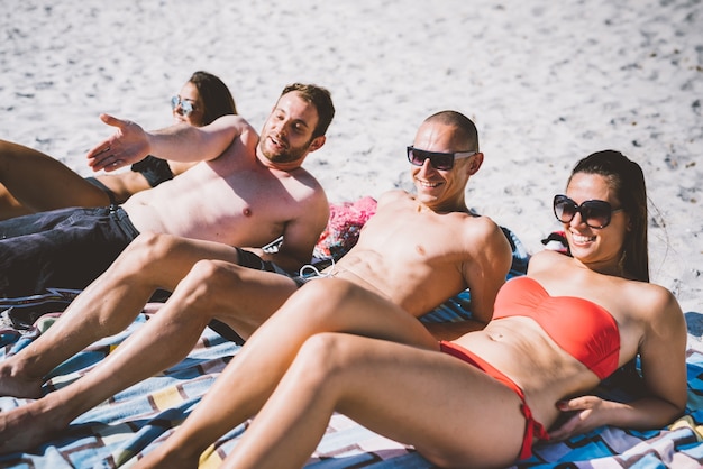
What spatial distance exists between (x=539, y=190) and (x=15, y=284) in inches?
152

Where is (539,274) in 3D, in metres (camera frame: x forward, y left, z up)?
(2.79, -0.81, -0.17)

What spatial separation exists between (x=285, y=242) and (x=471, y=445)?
185 centimetres

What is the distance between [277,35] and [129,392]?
7481mm

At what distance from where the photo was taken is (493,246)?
119 inches

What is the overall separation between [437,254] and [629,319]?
921 millimetres

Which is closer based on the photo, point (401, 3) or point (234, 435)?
point (234, 435)

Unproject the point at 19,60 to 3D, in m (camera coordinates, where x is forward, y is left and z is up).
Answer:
(8.04, 4.15, 2.18)

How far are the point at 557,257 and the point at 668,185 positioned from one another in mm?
2895

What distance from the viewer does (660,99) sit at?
21.8ft

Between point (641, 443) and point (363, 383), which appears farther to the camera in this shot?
point (641, 443)

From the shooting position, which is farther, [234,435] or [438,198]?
[438,198]

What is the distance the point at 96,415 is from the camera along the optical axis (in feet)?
8.29

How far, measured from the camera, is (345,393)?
187cm

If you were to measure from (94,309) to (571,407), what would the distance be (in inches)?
74.6

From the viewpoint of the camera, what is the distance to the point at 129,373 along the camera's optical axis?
7.61ft

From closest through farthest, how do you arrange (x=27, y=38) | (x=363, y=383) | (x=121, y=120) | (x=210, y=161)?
(x=363, y=383) → (x=121, y=120) → (x=210, y=161) → (x=27, y=38)

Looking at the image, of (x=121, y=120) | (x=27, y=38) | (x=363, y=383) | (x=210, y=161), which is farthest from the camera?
(x=27, y=38)

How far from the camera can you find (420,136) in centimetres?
326

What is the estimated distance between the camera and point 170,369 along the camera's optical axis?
2.93 metres

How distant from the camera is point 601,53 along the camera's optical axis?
790cm

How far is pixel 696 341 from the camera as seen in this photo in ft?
11.4

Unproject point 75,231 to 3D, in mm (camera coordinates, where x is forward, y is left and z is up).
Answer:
(3402, 1458, 15)
